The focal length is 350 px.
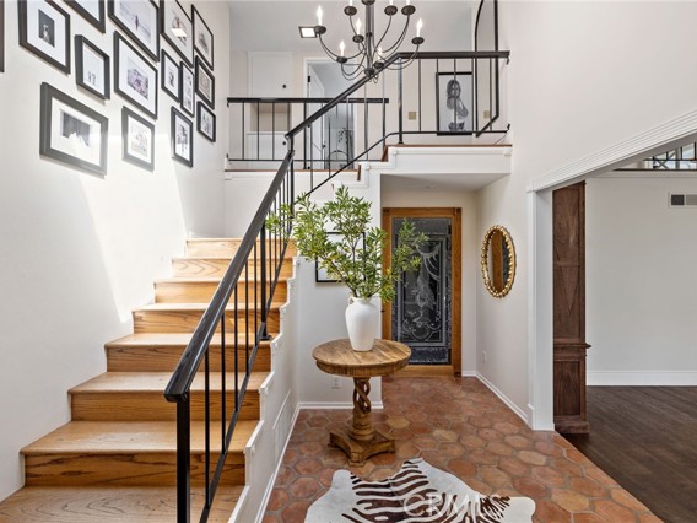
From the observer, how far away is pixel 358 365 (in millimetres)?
2313

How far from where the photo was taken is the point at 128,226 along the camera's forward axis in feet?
7.69

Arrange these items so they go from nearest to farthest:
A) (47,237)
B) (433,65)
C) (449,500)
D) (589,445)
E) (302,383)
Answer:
(47,237) → (449,500) → (589,445) → (302,383) → (433,65)

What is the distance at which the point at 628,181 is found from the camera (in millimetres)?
4004

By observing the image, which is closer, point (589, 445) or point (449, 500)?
point (449, 500)

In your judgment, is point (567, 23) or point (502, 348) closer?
point (567, 23)

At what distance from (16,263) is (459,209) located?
4.12 meters

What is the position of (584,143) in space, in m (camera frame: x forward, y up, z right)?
(2.23, 0.76, 1.51)

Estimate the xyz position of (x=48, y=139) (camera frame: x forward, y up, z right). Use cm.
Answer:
(175, 59, -146)

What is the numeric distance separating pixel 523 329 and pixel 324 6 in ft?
14.8

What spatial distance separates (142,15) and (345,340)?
2834mm

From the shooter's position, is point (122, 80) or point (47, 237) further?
point (122, 80)

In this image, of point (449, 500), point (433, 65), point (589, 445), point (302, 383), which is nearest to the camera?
point (449, 500)

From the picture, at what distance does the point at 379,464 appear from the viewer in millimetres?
2449

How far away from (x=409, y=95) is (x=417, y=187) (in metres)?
2.21

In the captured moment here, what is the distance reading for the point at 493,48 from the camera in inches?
152

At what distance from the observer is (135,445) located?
1.62 metres

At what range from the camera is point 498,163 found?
11.1ft

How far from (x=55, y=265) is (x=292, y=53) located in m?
4.99

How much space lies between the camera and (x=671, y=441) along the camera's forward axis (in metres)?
2.71

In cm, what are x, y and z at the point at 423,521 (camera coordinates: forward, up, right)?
(192, -141, 41)

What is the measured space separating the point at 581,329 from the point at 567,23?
235 cm

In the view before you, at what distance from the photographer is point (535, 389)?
2.91 m
